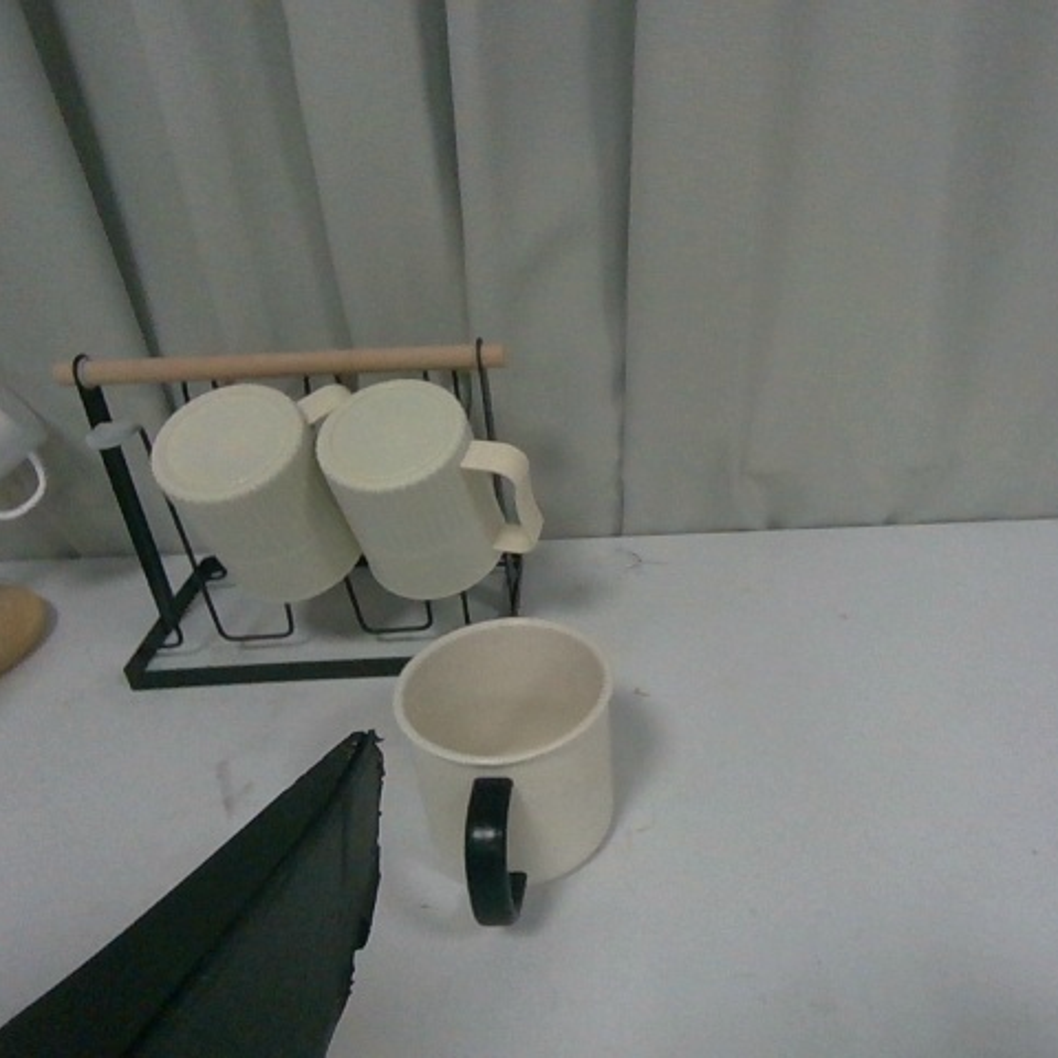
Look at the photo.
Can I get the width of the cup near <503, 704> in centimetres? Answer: 8.2 cm
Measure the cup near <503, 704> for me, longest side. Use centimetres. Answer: 11.7 cm
